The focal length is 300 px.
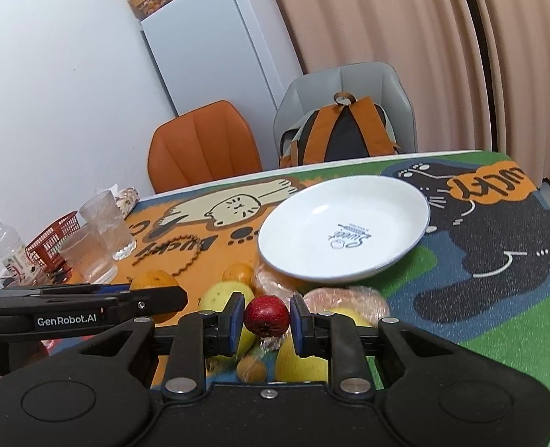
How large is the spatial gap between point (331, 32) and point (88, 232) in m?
1.464

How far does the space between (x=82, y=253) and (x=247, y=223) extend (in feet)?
0.956

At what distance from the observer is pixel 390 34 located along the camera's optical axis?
1180 mm

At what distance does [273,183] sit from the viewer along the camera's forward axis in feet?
1.958

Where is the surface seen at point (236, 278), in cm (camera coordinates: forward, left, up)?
(32.1, 4.2, -6.0)

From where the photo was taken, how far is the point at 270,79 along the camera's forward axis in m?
1.110

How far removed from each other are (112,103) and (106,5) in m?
0.520

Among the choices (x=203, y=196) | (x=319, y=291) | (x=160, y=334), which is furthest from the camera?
(x=203, y=196)

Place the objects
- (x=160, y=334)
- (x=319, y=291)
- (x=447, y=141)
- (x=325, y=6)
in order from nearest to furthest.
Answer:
(x=160, y=334), (x=319, y=291), (x=325, y=6), (x=447, y=141)

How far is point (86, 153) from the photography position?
917 millimetres

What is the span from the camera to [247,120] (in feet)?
4.034

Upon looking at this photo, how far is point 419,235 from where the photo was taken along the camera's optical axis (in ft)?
0.877

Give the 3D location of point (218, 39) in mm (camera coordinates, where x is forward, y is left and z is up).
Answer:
(1053, 231, 768)

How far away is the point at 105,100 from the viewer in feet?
3.219

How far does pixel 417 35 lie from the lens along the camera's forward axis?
1.133 metres

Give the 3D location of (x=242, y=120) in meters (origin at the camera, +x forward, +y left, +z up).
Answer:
(1.135, 0.128, 0.414)

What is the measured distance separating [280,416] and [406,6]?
163.5cm

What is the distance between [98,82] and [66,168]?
39.1 centimetres

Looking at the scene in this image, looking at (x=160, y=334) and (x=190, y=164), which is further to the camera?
(x=190, y=164)

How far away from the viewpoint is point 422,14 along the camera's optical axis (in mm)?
1058

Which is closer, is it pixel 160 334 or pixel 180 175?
pixel 160 334

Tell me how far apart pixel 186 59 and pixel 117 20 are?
0.415 metres

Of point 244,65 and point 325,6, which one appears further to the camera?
point 325,6
